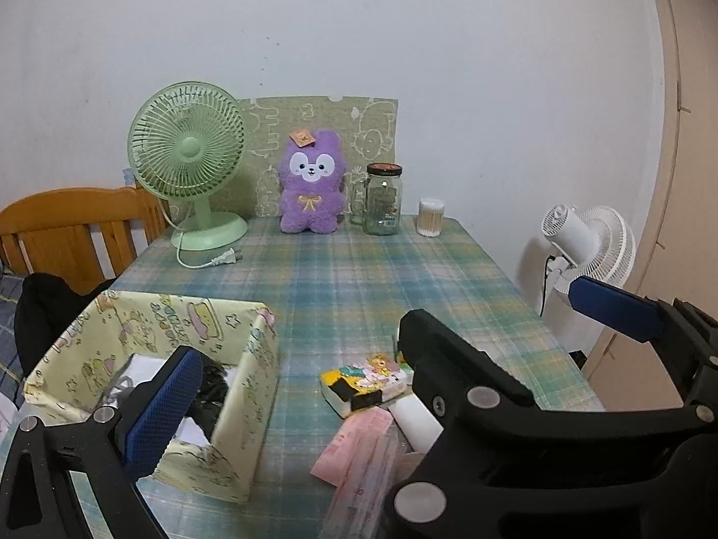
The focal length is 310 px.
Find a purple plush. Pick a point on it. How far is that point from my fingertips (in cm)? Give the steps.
Where the fingertips would meet: pixel (329, 341), depth ~ 13.1 cm
Purple plush: pixel (310, 173), depth ~ 61.0 cm
Forward = object depth - fingertip depth = 61.0 - 13.1 = 47.9 cm
Right of the fingertips ~ -3.8 cm
Down from the fingertips ~ -20.7 cm
Total distance = sqrt(forward**2 + right**2 + down**2) = sqrt(47.9**2 + (-3.8)**2 + (-20.7)**2) = 52.3 cm
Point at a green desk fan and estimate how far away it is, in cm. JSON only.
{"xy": [186, 134], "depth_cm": 44.6}
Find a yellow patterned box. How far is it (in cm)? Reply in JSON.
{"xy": [121, 325], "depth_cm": 29.2}
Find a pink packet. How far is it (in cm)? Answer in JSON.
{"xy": [333, 462], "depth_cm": 22.0}
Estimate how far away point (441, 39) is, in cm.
54.8
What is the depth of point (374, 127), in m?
0.650
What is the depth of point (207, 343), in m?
0.289
